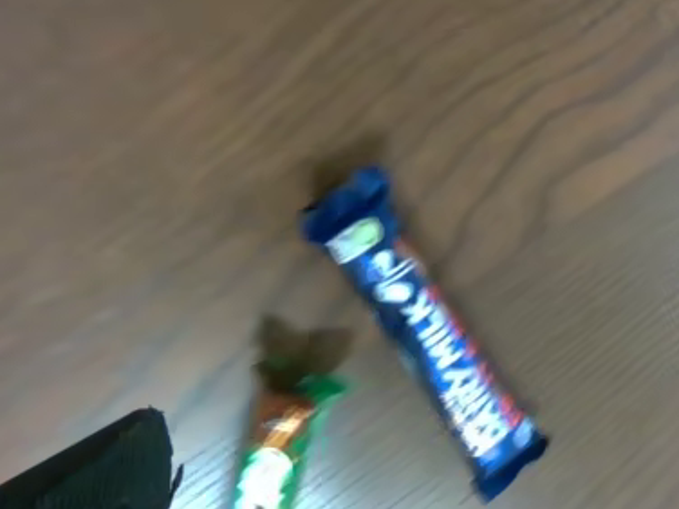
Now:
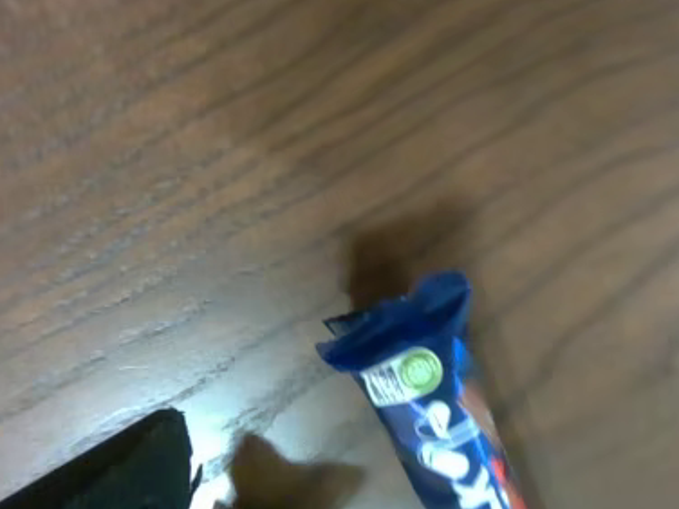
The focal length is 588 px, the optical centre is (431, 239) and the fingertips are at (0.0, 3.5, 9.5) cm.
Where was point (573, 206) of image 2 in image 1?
[450, 123]
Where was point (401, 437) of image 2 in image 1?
[361, 283]
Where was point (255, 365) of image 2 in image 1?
[264, 265]
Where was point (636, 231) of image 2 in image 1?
[496, 134]
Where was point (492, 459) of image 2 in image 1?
[427, 288]
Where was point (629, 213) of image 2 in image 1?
[488, 123]
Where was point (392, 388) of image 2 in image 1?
[349, 248]
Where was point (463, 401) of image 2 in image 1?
[398, 248]
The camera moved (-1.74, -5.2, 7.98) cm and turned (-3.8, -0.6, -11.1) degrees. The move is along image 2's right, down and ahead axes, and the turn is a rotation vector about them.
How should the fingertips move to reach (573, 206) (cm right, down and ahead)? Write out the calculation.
In image 1: (450, 123)
Lens distortion: small
Corrected for the turn = (450, 123) rotated by (3.8, 0.6, 11.1) degrees = (483, 89)
Parallax in y = 89 - 206 = -117 px
Pixels from centre = 89 - 239 = -150 px
Depth = (focal length × move down - pixels from centre × move ahead) / parallax = (588 × (-5.2) - (-150) × 7.98) / (-117) = (-3057.6 - (-1197)) / (-117) = -1860.6 / (-117) = 15.9 cm
Right of the camera = (x - centre x) × depth / focal length = (573 - 431) × 15.9 / 588 = 3.8 cm
Down from the camera = (y - centre y) × depth / focal length = (206 - 239) × 15.9 / 588 = -0.9 cm
Offset = (right, down, depth) - fingertips = (3.8, -0.9, 15.9) - (0.0, 3.5, 9.5) = (3.8, -4.4, 6.4) cm
Between the fingers? no
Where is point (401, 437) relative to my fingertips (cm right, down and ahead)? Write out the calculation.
In image 1: (361, 283)
Lens distortion: small
Corrected for the turn = (361, 283) rotated by (3.8, 0.6, 11.1) degrees = (364, 230)
Parallax in y = 230 - 437 = -207 px
Pixels from centre = 230 - 239 = -9 px
Depth = (focal length × move down - pixels from centre × move ahead) / parallax = (588 × (-5.2) - (-9) × 7.98) / (-207) = (-3057.6 - (-71.82)) / (-207) = -2985.78 / (-207) = 14.4 cm
Right of the camera = (x - centre x) × depth / focal length = (401 - 431) × 14.4 / 588 = -0.7 cm
Down from the camera = (y - centre y) × depth / focal length = (437 - 239) × 14.4 / 588 = 4.8 cm
Offset = (right, down, depth) - fingertips = (-0.7, 4.8, 14.4) - (0.0, 3.5, 9.5) = (-0.7, 1.3, 4.9) cm
Between the fingers? no
